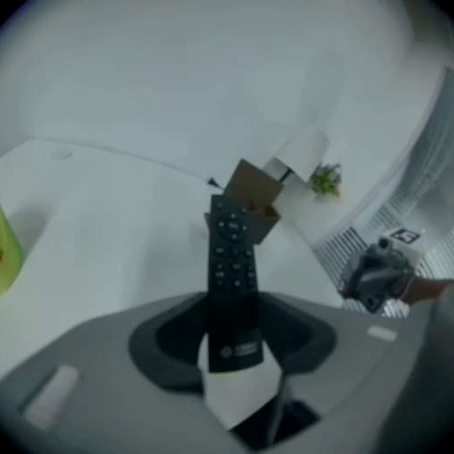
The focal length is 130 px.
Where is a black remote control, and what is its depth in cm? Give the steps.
Position in the image: (232, 309)
Opposite edges: (208, 284), (257, 281)
Apparent span = sqrt((257 - 208)^2 + (284 - 281)^2) = 49 px
Real span ≈ 3.8 cm
Depth = focal length * real span / apparent span = 130 * 3.8 / 49 = 10.1 cm
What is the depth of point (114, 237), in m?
0.165
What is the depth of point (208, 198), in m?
0.397
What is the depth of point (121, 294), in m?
0.126
